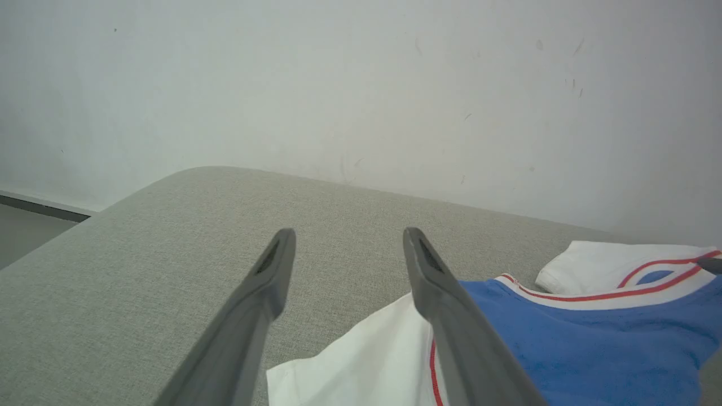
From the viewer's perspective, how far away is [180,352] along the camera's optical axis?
0.197 meters

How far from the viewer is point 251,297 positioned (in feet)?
0.236

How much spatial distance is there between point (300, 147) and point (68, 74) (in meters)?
0.595

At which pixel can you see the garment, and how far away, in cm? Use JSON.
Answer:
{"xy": [592, 339], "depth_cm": 21.3}

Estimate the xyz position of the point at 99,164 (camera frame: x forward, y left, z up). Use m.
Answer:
(0.749, 0.722, 0.090)

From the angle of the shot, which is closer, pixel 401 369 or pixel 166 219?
pixel 401 369

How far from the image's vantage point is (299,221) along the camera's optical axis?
1.137 feet

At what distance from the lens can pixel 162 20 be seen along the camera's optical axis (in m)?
0.535

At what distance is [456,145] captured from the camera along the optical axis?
55.8 centimetres

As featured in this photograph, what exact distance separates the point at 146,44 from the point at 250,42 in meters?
0.237

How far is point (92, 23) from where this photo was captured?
1.828 feet

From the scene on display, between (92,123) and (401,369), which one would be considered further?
(92,123)

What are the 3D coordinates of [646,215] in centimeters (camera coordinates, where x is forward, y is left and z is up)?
(55.2, -59.8, -3.9)

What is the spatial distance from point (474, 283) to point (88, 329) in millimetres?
326

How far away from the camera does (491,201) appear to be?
1.972 ft

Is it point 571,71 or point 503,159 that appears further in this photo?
point 503,159

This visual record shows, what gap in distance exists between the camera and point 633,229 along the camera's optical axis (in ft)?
1.868

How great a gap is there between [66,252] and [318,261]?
0.883 feet
